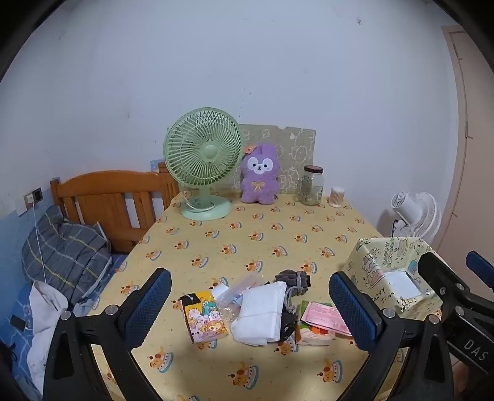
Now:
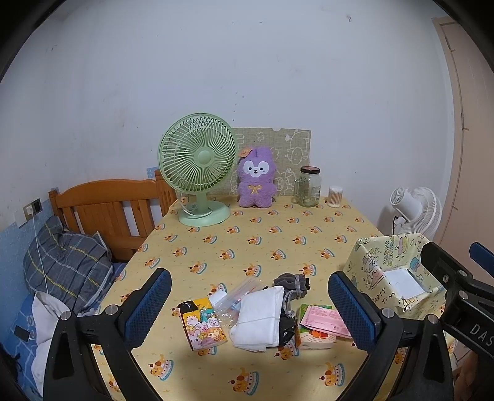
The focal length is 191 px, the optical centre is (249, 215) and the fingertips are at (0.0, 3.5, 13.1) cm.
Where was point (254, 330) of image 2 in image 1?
[255, 325]
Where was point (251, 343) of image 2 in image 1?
[252, 337]
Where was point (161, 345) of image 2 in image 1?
[162, 337]
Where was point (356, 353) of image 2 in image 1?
[354, 351]
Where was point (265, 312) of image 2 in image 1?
[266, 307]
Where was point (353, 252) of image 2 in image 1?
[354, 252]
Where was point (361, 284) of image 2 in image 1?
[361, 283]
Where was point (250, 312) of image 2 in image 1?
[252, 306]
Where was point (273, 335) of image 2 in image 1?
[274, 330]
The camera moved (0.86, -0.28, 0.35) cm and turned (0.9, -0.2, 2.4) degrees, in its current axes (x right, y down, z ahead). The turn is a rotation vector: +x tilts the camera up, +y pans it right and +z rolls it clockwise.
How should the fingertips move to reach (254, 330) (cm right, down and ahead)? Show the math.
Match in image 1: (255, 325)
Lens distortion: too large to triangulate
Depth by eye ≈ 21.4 cm
Right of the camera ≈ 0.6 cm
Down from the camera ≈ 14.8 cm
Offset = (right, down, depth) - fingertips = (0.6, 14.8, 21.4) - (0.0, 3.5, 13.1) = (0.6, 11.3, 8.3) cm
If I closed now, would that point be between the fingertips? no
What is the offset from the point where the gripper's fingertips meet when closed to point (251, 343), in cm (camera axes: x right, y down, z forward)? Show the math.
Match in image 1: (252, 337)
Lens distortion: too large to triangulate
Depth by eye ≈ 20.7 cm
Right of the camera ≈ 0.3 cm
Down from the camera ≈ 16.5 cm
Offset = (right, down, depth) - fingertips = (0.3, 16.5, 20.7) - (0.0, 3.5, 13.1) = (0.3, 13.0, 7.6) cm
If I closed now, would that point be between the fingertips? no
